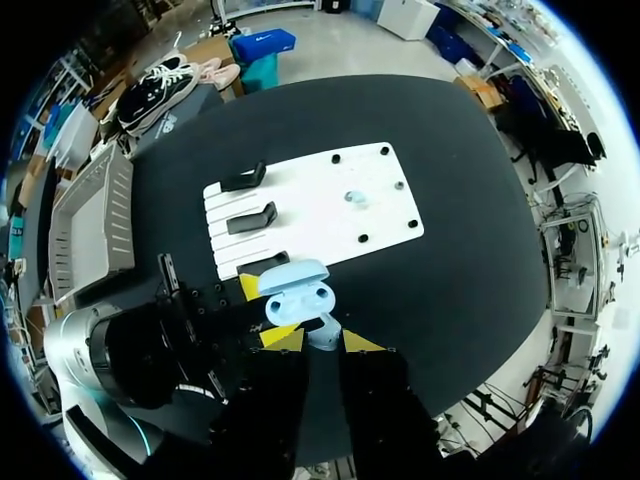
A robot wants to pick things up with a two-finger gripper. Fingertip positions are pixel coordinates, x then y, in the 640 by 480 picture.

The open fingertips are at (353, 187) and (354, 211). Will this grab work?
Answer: Yes

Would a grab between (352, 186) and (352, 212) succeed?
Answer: Yes

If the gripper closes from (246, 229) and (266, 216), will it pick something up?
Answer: No

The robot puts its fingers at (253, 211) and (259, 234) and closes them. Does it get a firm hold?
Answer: Yes

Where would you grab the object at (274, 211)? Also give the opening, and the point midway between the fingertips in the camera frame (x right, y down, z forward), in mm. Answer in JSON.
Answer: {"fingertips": [[251, 208], [258, 238]], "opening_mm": 42, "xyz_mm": [-90, -36, 263]}

